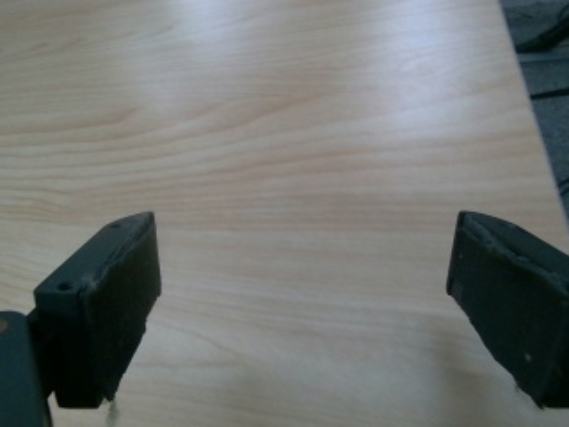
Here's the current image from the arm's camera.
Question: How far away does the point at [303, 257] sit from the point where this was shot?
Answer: 14.2 centimetres

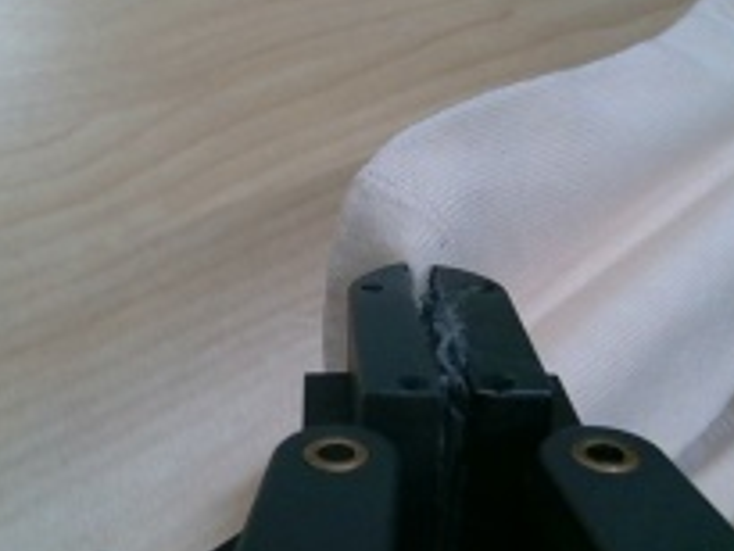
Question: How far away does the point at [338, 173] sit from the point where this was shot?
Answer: 20.4 centimetres

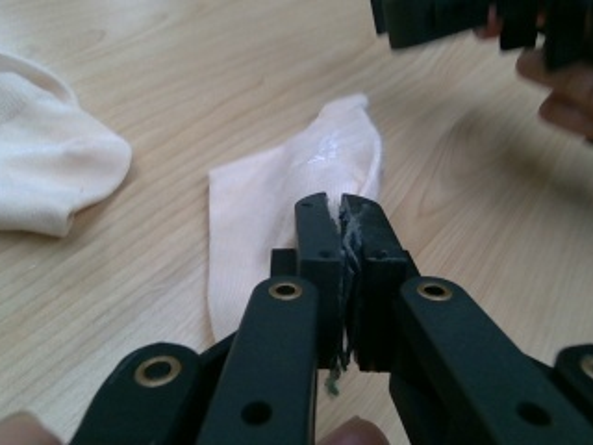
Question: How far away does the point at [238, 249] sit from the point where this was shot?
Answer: 16.8 centimetres

